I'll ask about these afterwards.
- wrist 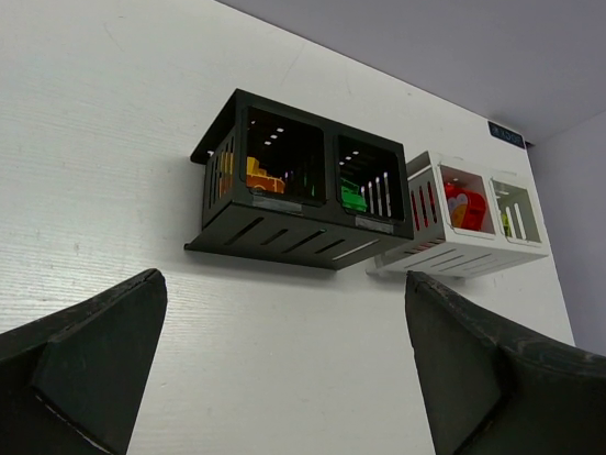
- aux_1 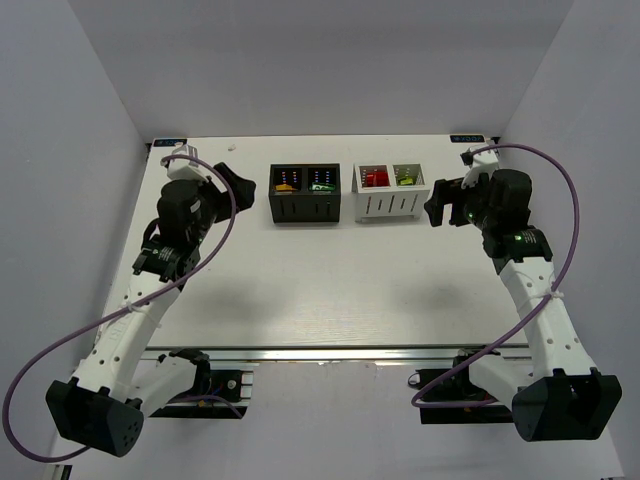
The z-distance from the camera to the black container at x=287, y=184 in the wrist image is forty-five centimetres.
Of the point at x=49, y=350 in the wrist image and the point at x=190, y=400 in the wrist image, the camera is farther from the point at x=190, y=400 in the wrist image.
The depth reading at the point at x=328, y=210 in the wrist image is thirty-seven centimetres.
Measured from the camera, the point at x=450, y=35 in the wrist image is sixty-three centimetres away.
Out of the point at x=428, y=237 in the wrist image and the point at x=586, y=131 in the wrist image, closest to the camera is the point at x=428, y=237 in the wrist image.
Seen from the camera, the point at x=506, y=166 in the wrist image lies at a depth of eighty centimetres.
